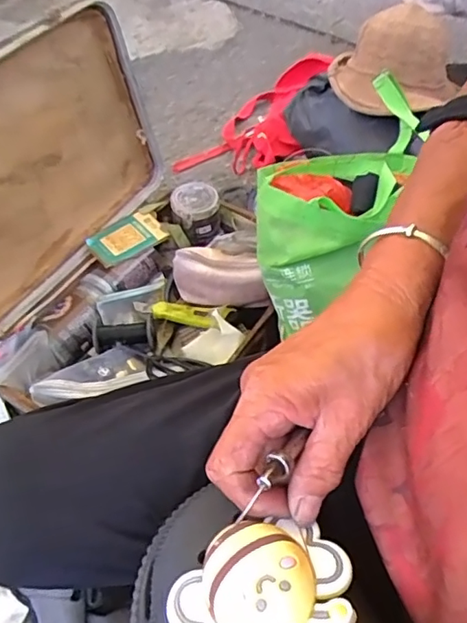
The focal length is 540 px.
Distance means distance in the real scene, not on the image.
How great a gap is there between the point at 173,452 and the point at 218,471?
0.269 ft

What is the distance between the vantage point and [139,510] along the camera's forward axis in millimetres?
329

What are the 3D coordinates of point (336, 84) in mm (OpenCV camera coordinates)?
(204, -446, 1077)

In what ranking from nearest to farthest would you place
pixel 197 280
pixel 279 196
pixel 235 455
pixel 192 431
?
pixel 235 455 → pixel 192 431 → pixel 279 196 → pixel 197 280

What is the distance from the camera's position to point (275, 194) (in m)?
0.739

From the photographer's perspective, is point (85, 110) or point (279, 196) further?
point (85, 110)

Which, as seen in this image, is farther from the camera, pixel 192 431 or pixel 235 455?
pixel 192 431

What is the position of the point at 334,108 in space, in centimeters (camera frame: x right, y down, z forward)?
(20.0, -39.8, 107.0)

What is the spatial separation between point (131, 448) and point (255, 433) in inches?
4.14

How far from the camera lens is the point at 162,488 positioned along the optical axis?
332 millimetres

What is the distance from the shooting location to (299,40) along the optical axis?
65.19 inches

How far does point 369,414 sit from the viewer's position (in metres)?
0.261

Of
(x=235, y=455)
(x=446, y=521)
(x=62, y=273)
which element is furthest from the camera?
(x=62, y=273)

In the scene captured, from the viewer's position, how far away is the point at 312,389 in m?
0.259

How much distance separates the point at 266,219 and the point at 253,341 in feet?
0.716

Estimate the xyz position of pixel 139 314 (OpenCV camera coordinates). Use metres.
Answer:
(-0.167, 0.007, 0.983)

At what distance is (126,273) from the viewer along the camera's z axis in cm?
101.5

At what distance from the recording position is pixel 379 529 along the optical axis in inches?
10.01

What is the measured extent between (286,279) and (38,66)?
1.846 ft

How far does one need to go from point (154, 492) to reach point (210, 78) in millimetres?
1429

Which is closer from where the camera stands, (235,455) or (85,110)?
(235,455)

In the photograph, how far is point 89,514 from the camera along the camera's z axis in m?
0.321

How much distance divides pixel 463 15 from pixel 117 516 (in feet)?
4.052
